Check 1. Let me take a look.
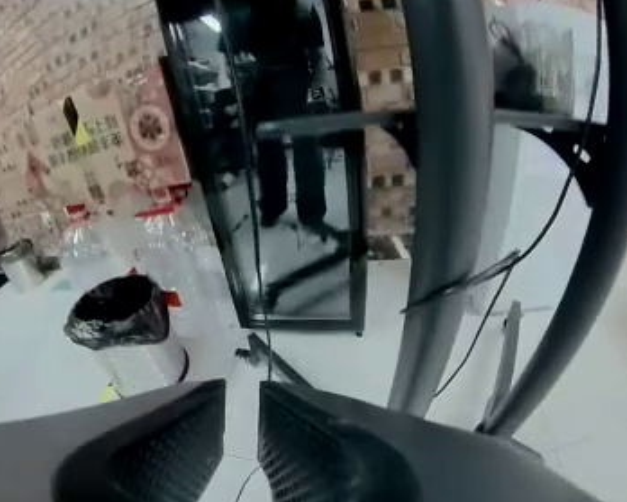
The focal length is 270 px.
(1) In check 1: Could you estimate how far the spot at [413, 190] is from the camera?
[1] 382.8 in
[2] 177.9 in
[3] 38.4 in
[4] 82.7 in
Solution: 3
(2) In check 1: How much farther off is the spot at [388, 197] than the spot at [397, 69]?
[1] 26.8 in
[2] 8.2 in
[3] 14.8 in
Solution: 2
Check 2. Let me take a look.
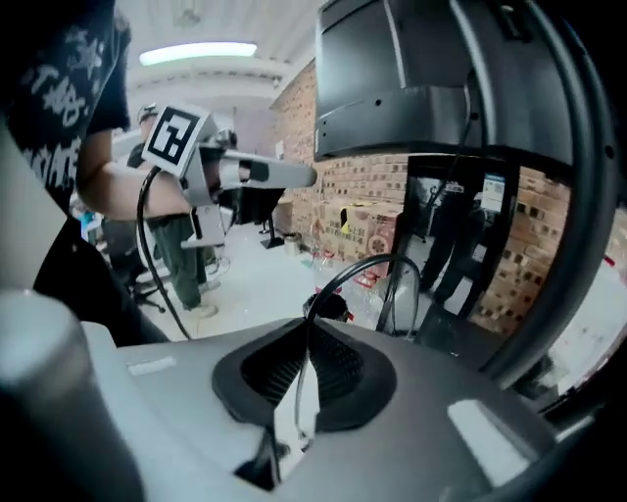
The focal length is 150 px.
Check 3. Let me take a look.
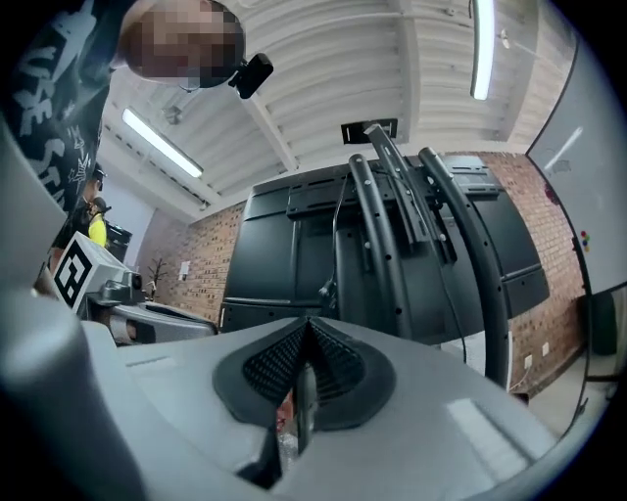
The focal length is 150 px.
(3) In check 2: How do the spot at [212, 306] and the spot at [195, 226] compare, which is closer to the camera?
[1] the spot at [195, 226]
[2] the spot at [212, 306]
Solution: 1
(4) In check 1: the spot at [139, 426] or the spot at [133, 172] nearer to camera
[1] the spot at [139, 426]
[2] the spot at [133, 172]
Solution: 1
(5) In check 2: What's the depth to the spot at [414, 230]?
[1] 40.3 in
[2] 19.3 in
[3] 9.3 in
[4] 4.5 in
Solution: 2
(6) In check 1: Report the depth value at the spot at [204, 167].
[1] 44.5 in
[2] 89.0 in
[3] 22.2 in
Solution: 3
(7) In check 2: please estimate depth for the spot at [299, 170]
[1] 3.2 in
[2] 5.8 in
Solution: 2
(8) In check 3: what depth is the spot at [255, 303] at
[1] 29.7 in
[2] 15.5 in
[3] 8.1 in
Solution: 2
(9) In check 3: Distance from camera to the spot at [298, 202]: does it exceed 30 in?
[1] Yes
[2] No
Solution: 2
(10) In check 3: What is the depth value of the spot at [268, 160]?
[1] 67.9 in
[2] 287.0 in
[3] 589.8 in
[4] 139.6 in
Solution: 1
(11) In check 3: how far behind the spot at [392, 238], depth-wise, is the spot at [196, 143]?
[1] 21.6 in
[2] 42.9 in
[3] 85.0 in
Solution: 2
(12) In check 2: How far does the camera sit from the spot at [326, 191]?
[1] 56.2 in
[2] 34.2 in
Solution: 1
